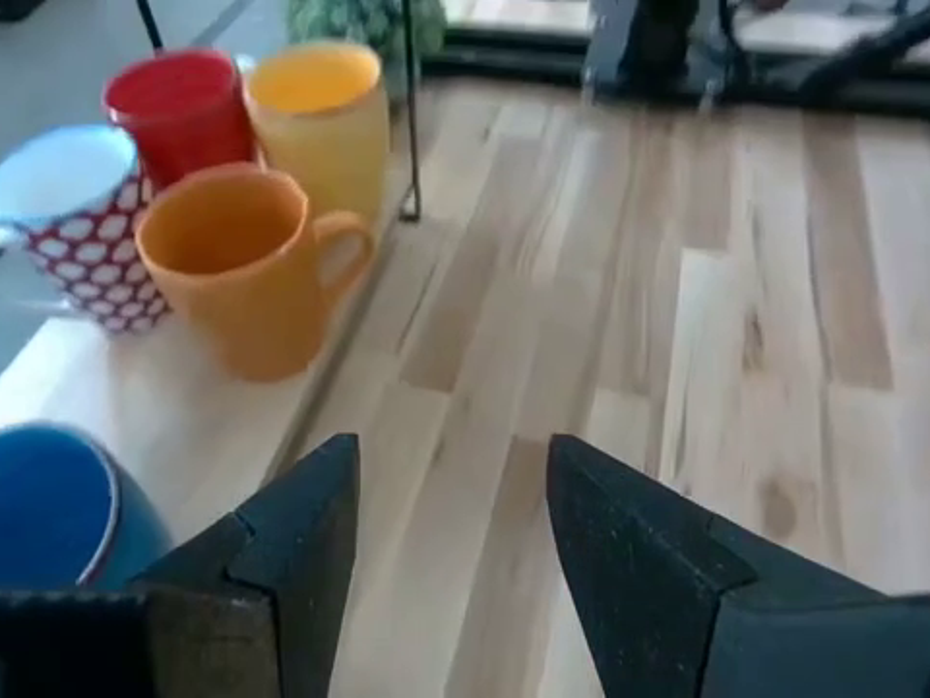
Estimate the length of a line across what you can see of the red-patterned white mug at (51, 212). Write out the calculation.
Physical size ≈ 10.4 cm
Opposite edges: (41, 136), (66, 314)
Size in the image = √((66 - 41)² + (314 - 136)²) = 180 px
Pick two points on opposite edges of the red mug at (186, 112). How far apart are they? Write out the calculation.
Physical size ≈ 7.0 cm
Opposite edges: (128, 131), (241, 96)
Size in the image = √((241 - 128)² + (131 - 96)²) = 118 px
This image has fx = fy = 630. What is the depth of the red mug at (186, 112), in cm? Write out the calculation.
Distance = focal length × physical size / size in the image = 630 × 7.0 / 118 = 37.4 cm
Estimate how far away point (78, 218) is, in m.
0.322
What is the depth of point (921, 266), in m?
0.445
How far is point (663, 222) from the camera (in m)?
0.494
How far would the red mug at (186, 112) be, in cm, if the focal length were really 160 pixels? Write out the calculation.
Distance = focal length × physical size / size in the image = 160 × 7.0 / 118 = 9.5 cm
